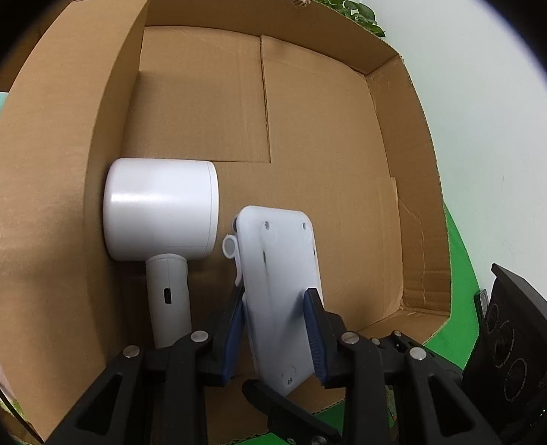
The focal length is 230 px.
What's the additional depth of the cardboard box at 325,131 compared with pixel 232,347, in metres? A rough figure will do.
Depth-wise, the cardboard box at 325,131 exceeds pixel 232,347 by 0.15 m.
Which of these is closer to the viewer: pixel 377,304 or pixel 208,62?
From the camera's viewpoint, the closer of pixel 377,304 and pixel 208,62 is pixel 208,62.
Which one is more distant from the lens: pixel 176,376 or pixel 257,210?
In this photo, of pixel 176,376 and pixel 257,210, the more distant one is pixel 257,210.
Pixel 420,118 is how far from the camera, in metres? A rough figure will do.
Measured from the camera, pixel 420,118 is 0.22 m away.
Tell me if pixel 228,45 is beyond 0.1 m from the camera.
Yes
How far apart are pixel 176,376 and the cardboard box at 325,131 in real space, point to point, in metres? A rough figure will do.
The cardboard box at 325,131 lies at a distance from pixel 176,376 of about 0.24 m.
